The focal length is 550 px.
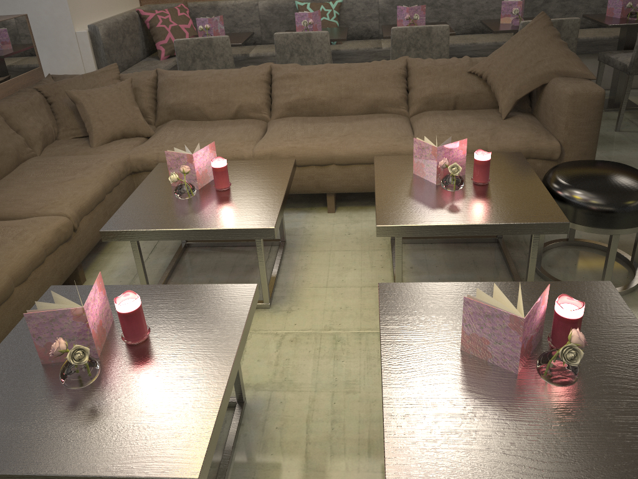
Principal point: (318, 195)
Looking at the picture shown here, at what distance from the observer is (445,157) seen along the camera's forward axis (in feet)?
7.16

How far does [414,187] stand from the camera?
220cm

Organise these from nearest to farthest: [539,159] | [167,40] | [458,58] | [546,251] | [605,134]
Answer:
[546,251], [539,159], [458,58], [605,134], [167,40]

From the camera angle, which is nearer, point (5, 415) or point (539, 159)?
point (5, 415)

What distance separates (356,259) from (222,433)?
1048mm

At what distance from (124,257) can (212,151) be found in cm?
74

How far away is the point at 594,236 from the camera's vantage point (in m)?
2.56

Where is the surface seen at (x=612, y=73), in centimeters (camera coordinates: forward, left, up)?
(460, -245, 102)

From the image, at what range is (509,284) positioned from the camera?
158 cm

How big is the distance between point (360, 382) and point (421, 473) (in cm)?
78

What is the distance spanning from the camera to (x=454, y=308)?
1494 mm

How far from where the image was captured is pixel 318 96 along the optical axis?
308 centimetres

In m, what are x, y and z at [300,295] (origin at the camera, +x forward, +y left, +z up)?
(2.28, 0.08, -0.41)

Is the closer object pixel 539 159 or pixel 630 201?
pixel 630 201

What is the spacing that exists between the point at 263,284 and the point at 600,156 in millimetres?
2371

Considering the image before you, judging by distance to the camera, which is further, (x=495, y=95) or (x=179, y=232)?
(x=495, y=95)

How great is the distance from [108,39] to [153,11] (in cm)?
71

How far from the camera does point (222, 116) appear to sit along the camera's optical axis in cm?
319

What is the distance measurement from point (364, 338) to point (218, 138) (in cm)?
141

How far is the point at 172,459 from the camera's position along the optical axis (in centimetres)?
112

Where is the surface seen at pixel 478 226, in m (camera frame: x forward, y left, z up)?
(1.90, -0.55, -0.10)

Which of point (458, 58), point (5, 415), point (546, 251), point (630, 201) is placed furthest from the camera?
point (458, 58)

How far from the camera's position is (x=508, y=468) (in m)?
1.05
